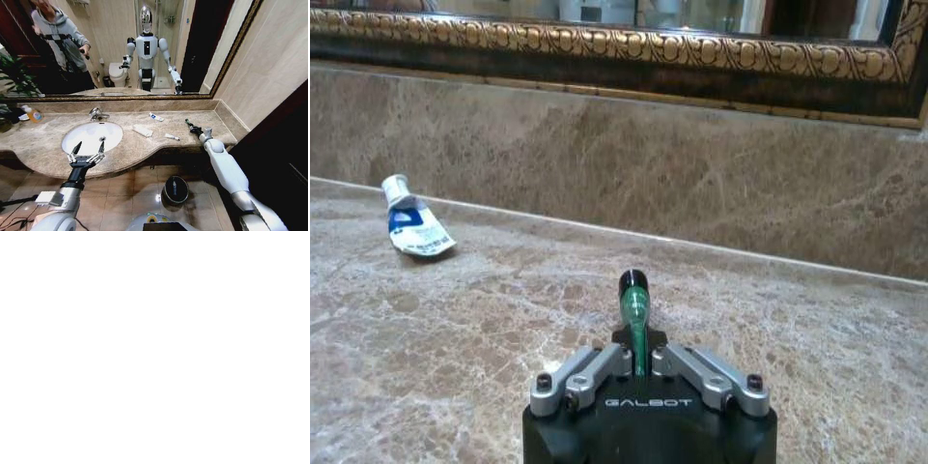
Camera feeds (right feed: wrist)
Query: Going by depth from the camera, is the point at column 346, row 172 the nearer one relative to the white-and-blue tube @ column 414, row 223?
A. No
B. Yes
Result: A
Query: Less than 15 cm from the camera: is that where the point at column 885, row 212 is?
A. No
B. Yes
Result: A
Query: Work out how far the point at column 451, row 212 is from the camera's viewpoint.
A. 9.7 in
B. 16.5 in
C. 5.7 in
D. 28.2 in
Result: B
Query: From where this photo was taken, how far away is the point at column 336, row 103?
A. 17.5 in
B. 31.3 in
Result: A
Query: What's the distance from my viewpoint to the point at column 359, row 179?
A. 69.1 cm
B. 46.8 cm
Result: B
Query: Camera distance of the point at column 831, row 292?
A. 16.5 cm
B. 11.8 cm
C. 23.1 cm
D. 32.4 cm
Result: D
